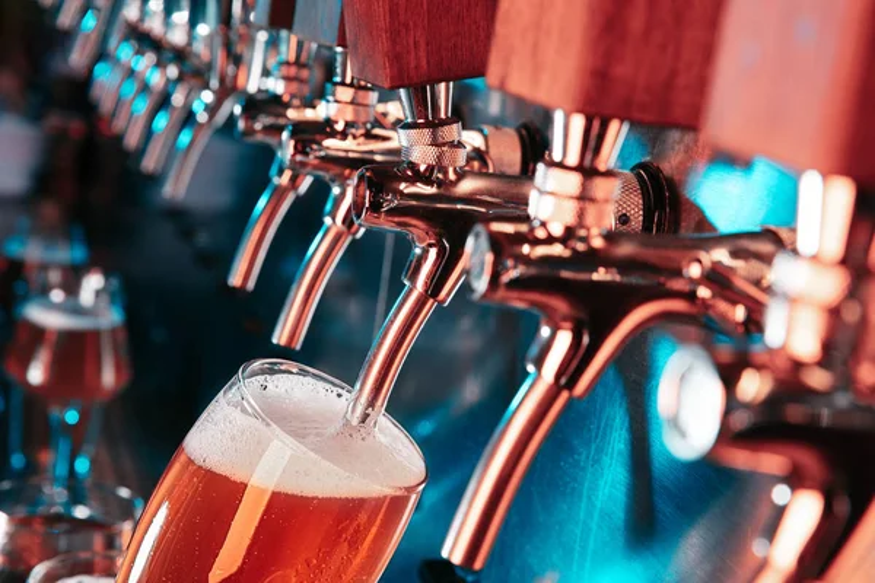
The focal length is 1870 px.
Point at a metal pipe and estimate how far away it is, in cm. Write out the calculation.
Position in the image: (388, 356)
Opposite edges: (355, 424), (420, 292)
Size in pixels = √((420 - 355)² + (424 - 292)²) = 147 px
Real size ≈ 4.8 cm
Distance = focal length × real size / size in pixels = 1870 × 4.8 / 147 = 61.1 cm
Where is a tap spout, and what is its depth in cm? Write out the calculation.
Position in the image: (541, 413)
Opposite edges: (442, 553), (655, 290)
Size in pixels = √((655 - 442)² + (553 - 290)²) = 338 px
Real size ≈ 9.0 cm
Distance = focal length × real size / size in pixels = 1870 × 9.0 / 338 = 49.8 cm
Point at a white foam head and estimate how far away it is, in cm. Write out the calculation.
Position in the image: (301, 442)
Opposite edges: (199, 421), (423, 468)
Size in pixels = √((423 - 199)² + (468 - 421)²) = 229 px
Real size ≈ 8.2 cm
Distance = focal length × real size / size in pixels = 1870 × 8.2 / 229 = 67.0 cm
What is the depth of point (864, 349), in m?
0.43
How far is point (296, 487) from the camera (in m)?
0.64
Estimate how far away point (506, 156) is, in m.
0.76
